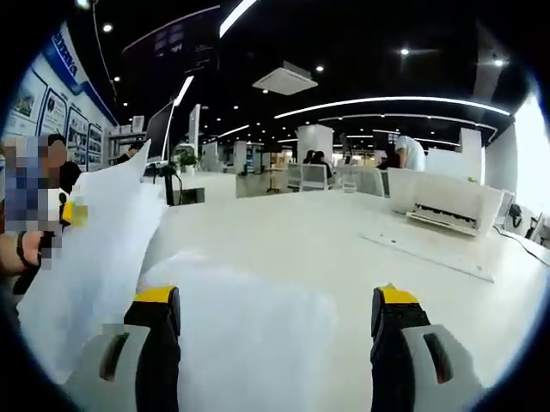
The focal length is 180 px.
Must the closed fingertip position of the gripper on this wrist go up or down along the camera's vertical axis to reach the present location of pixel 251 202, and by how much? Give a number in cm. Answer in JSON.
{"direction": "up", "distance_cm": 7.3}

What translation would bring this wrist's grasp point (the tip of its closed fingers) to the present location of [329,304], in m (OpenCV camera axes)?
(0.041, 0.036, 0.023)

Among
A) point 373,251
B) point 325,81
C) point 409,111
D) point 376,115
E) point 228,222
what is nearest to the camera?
point 373,251

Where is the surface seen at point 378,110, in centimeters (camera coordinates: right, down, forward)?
(286.8, -273.7, 389.6)

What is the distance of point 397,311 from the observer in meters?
0.06

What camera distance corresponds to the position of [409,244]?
0.883 feet

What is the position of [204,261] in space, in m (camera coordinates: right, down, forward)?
(-0.094, 0.071, 0.222)

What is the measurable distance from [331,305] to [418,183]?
50.6 cm

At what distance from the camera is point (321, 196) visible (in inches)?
28.53

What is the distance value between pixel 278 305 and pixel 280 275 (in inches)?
2.11

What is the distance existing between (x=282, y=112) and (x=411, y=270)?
529.6 cm

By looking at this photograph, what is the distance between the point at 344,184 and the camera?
2.906 ft

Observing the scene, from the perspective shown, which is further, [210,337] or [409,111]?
[409,111]

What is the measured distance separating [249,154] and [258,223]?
4892mm

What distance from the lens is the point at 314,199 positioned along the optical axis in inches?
25.95

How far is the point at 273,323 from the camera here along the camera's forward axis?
129 millimetres

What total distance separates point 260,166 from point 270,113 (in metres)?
1.63

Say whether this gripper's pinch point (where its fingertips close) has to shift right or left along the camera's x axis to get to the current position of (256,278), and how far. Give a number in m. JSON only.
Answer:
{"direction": "left", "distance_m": 0.033}

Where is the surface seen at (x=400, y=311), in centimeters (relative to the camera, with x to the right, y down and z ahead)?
(6.2, 5.1, 6.3)

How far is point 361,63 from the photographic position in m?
2.09

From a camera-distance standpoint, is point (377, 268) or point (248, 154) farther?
point (248, 154)

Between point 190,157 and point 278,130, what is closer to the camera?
point 190,157

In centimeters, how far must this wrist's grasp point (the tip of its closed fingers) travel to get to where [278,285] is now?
6.2

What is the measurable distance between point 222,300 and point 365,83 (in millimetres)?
4178

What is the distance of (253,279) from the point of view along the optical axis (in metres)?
0.19

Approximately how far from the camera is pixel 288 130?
5.17 meters

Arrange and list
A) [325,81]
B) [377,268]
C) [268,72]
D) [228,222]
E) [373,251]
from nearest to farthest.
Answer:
[377,268]
[373,251]
[228,222]
[268,72]
[325,81]
